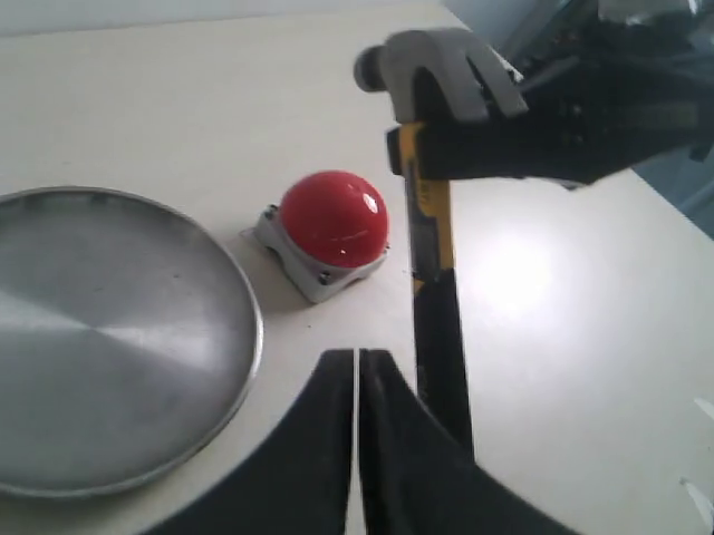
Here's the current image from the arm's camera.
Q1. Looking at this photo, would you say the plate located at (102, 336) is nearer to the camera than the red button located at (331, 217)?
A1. Yes.

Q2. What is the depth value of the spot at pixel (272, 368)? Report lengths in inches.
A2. 14.8 inches.

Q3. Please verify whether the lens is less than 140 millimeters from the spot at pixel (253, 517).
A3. Yes.

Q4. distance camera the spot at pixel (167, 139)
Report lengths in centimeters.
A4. 46.9 centimeters.

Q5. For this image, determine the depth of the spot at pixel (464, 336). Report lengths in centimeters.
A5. 48.0 centimeters.

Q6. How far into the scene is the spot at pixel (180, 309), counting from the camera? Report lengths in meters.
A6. 0.369 meters.

